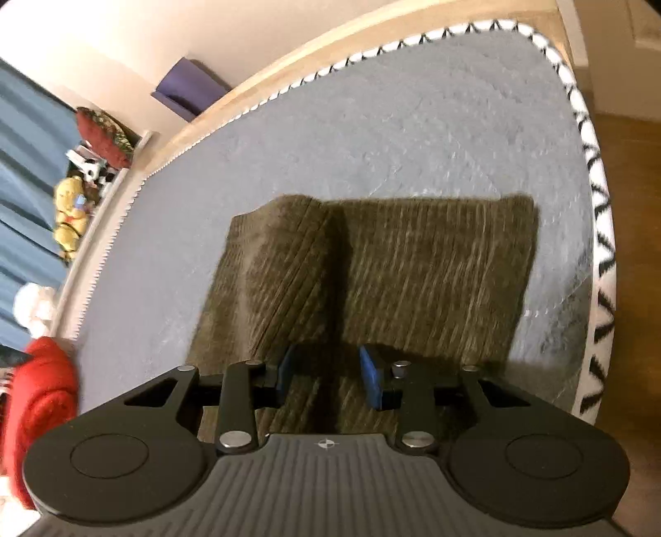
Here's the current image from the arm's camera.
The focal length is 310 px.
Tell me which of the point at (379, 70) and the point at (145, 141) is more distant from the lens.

point at (145, 141)

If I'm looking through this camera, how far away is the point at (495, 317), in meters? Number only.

0.117

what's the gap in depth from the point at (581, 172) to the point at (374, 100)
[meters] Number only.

0.153

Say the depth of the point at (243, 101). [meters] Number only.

0.572

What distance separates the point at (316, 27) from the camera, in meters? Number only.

0.658

